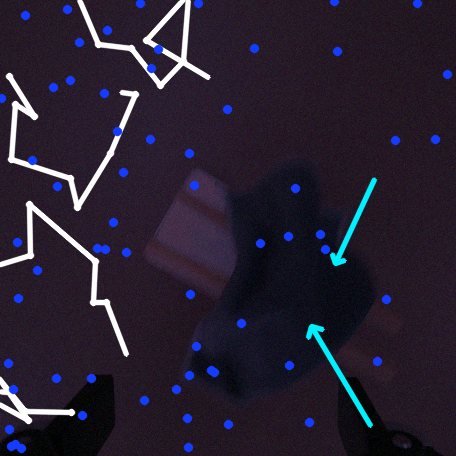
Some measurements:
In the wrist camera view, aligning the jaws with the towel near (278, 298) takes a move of 29mm right and 7mm up.
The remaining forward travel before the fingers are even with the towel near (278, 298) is 122mm.
